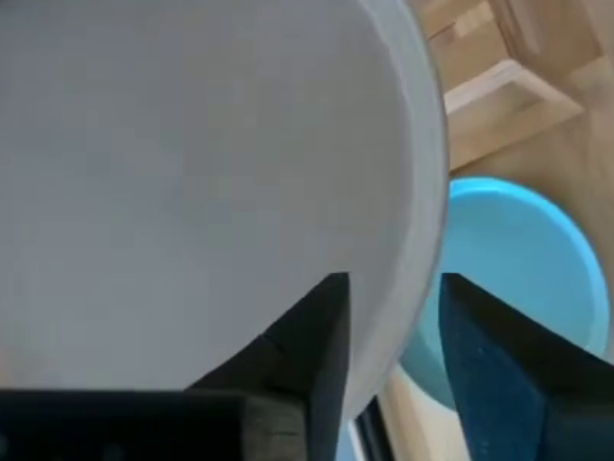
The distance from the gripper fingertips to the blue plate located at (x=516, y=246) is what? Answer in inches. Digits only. 11
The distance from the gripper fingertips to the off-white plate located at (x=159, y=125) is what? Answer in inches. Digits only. 4
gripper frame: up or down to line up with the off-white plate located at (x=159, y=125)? up
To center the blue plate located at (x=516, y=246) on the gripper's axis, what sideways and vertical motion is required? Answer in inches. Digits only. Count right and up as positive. (4, -4)
